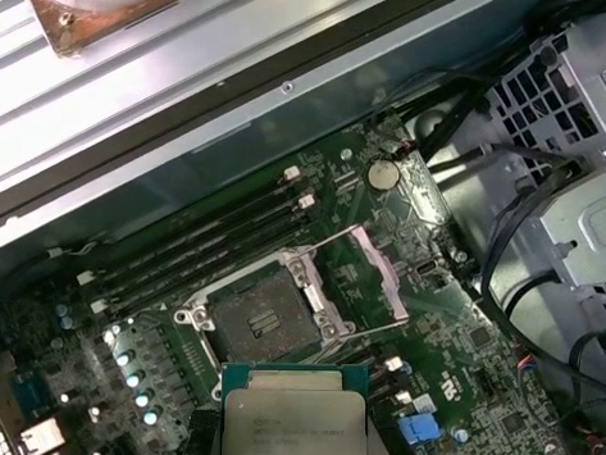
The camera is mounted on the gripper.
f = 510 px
Find the depth of the cpu @ (292, 454). (in millimetres) Digits only. 151
How far is the spot at pixel (159, 422) from me, looking through this camera? (in millimetres) Digits only. 321
What distance separates the spot at pixel (22, 262) from the camera? (in millimetres) Digits only. 270
Find the distance between the spot at pixel (563, 394) and the camera. (in millimetres) Digits only. 348
I need to know if the spot at pixel (381, 404) is closer than 650mm to the camera. yes
need distance the cpu @ (292, 454) to the spot at pixel (22, 262)
(in millimetres) Digits only. 200
